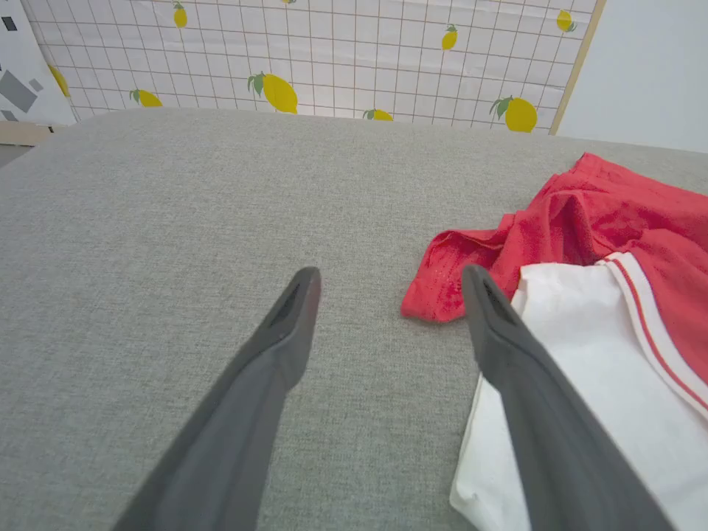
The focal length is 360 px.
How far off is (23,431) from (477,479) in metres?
0.185

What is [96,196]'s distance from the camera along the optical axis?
0.266 metres

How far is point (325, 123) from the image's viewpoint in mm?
374

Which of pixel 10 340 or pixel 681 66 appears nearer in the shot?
pixel 10 340

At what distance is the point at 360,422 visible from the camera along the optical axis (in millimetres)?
153

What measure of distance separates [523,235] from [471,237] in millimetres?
28

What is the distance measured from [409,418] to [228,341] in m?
0.093

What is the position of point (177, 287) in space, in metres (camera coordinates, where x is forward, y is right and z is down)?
(0.201, -0.096, 0.012)

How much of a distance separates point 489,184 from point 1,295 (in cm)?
32.1

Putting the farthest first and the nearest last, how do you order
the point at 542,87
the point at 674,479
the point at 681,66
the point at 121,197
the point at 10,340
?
the point at 681,66
the point at 542,87
the point at 121,197
the point at 10,340
the point at 674,479

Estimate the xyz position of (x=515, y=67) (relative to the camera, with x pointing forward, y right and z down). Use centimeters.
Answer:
(75.1, 35.8, -43.9)

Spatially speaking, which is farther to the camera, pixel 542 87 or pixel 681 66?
pixel 681 66

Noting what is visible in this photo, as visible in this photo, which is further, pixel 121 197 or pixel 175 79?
pixel 175 79

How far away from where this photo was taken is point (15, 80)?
35.44 inches

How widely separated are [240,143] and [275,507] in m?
0.288

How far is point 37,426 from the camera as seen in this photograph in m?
0.153

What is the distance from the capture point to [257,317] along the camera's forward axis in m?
0.188

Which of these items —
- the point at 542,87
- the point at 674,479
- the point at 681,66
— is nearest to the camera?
the point at 674,479

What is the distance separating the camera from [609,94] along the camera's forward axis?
923mm

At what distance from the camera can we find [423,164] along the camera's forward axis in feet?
0.993

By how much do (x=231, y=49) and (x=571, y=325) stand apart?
2.932ft

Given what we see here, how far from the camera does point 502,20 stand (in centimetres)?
69.3

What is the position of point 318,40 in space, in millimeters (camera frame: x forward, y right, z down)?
(764, -76, -490)
